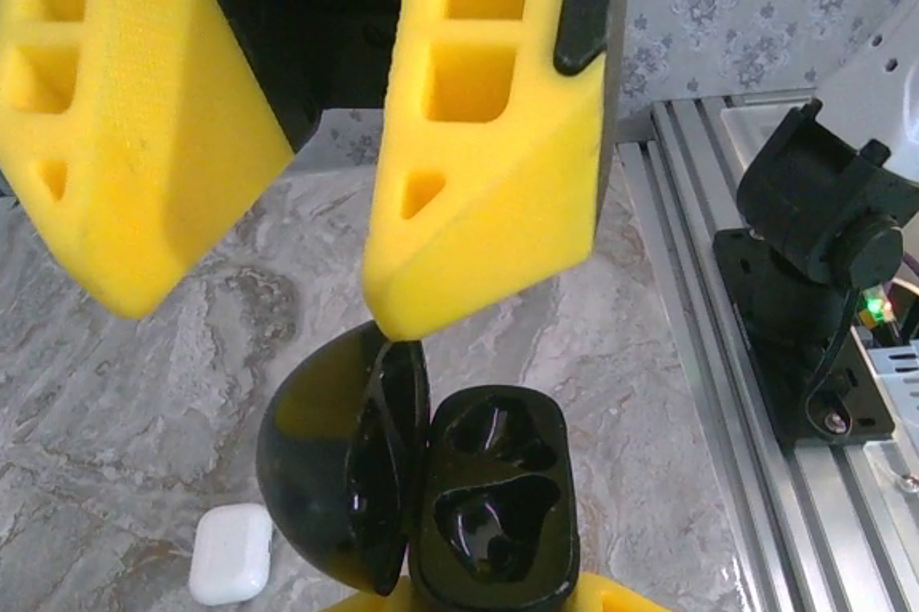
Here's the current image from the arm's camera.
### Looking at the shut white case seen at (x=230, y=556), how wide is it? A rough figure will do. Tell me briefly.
It measures about 44 mm.

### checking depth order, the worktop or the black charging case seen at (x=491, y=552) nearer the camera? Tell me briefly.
The black charging case, by the look of it.

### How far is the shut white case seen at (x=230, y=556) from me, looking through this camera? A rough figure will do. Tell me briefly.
358 mm.

